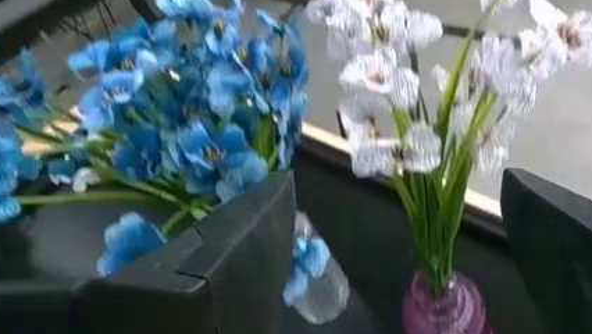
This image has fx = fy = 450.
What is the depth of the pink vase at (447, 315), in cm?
31.9
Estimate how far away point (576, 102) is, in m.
1.67
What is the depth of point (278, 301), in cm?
9.0
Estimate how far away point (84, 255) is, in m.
0.56
